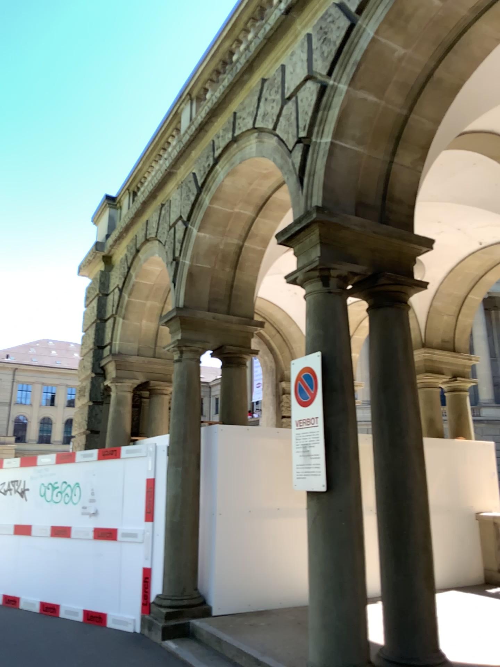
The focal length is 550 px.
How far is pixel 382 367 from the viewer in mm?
4629

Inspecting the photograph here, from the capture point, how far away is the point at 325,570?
3.85 meters

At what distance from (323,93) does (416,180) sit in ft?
3.73

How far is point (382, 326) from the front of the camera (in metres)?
4.69

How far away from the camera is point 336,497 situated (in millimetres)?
3930

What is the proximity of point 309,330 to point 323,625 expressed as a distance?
2108 millimetres

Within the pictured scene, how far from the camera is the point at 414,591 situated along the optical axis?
4.08 m

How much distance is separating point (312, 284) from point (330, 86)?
1.64m

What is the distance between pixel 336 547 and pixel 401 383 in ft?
4.64

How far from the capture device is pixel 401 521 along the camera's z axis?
4.22 meters

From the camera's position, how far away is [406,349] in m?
4.62

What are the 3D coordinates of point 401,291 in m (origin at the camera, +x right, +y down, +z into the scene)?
(1.27, -0.34, 4.68)

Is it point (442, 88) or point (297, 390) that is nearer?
point (297, 390)

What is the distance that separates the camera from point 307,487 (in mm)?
3998

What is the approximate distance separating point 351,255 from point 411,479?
1.86 metres

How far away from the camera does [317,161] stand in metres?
4.59

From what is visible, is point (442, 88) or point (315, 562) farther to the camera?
point (442, 88)

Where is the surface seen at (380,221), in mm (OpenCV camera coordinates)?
(1129, -963, 4832)

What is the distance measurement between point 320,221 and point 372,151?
0.86m

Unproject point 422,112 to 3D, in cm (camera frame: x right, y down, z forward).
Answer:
(148, -190, 479)
